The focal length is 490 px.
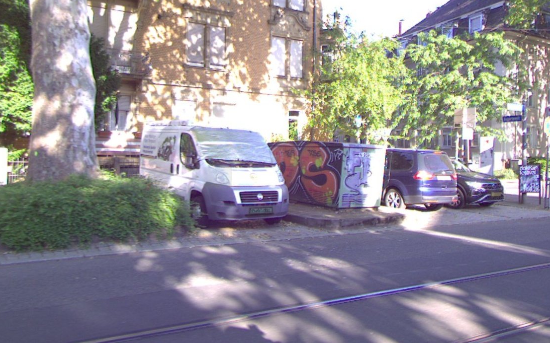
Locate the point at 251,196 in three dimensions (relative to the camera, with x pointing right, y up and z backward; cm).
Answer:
(-50, -50, -1014)

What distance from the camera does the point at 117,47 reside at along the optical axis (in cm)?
2137

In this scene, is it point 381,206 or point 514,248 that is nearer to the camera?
point 514,248

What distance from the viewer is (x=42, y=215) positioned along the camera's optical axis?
25.5 ft

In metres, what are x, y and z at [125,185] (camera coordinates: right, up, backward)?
(-2.66, -0.24, -8.65)

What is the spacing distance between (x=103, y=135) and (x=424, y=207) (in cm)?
1248

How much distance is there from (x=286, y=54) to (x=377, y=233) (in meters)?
17.6

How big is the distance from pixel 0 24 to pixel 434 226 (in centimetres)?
1441

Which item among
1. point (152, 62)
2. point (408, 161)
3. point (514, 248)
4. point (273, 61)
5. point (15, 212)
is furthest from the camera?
point (273, 61)

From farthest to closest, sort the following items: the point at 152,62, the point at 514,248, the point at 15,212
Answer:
the point at 152,62
the point at 514,248
the point at 15,212

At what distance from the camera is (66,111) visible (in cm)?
921

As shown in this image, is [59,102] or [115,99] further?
[115,99]

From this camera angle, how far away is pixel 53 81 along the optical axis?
919 cm

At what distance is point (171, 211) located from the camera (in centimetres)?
899

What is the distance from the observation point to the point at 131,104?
21.7 meters

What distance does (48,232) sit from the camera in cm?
777

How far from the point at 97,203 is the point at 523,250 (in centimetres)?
703

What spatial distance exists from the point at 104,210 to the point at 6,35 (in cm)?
1017

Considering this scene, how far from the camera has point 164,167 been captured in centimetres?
1158

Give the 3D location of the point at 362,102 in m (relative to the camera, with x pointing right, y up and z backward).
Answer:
(4.18, 3.19, -23.48)

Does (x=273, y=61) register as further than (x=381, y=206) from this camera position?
Yes

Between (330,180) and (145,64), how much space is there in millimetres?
13357

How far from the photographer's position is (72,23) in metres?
9.40
